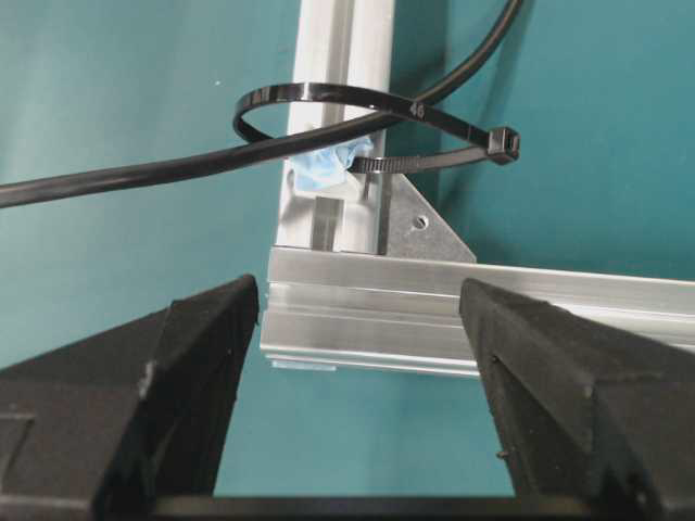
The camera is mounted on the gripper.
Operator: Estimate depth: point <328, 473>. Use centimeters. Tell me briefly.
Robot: Around 20.8 cm.
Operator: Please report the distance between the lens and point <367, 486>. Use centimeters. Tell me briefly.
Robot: The depth is 20.7 cm.
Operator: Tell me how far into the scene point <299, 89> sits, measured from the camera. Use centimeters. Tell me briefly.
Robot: The camera is 15.9 cm from point <299, 89>.
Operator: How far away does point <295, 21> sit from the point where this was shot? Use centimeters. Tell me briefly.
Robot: About 25.1 cm from the camera.
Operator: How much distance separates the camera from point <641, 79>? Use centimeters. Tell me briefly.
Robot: 24.6 cm from the camera.
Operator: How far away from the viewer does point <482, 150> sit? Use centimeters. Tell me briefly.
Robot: It's 18.3 cm away.
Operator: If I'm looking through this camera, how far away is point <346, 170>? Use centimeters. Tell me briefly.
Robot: 19.7 cm.
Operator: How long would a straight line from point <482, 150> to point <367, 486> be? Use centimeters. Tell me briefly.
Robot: I get 10.2 cm.
